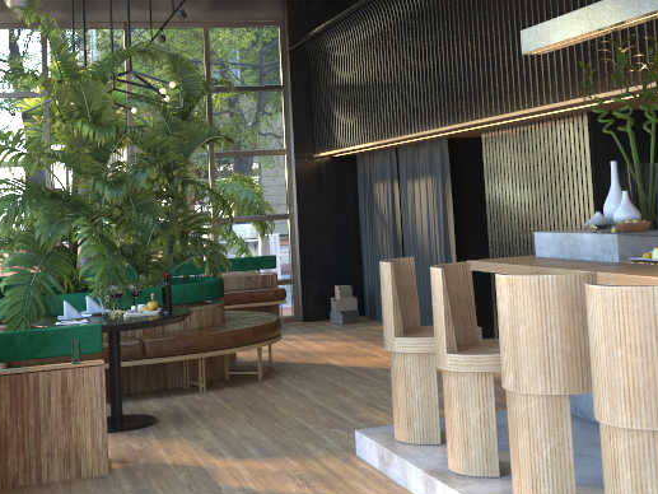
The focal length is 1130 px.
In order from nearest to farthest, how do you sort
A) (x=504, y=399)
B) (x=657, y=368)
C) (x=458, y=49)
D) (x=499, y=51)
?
(x=657, y=368) → (x=504, y=399) → (x=499, y=51) → (x=458, y=49)

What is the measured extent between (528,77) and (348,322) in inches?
234

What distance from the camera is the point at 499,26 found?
862cm

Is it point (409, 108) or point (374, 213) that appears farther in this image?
point (374, 213)

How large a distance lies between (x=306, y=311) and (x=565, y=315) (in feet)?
31.9

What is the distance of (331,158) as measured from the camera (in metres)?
14.3

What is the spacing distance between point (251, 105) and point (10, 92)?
288cm

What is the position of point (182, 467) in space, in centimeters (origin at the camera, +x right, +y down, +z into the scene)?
(-83, 125, 673)

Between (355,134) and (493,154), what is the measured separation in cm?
266

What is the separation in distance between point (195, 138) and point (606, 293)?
675 cm

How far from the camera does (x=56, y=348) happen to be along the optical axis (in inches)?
261

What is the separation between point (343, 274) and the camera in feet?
47.0

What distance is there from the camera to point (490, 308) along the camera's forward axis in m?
11.5

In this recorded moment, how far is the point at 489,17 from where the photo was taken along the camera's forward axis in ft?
28.9

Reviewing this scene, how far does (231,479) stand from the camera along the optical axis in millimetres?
6371

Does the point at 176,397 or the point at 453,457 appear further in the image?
the point at 176,397

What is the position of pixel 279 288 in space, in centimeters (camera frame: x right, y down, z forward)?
(-58, 48, 1371)

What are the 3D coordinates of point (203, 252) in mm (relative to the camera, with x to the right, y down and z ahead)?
(-1119, 40, 10259)

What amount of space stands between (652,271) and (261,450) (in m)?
2.84

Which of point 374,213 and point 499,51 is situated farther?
point 374,213

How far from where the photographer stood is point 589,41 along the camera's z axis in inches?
287

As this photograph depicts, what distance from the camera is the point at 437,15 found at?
988 centimetres

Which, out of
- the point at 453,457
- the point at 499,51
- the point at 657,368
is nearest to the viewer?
the point at 657,368
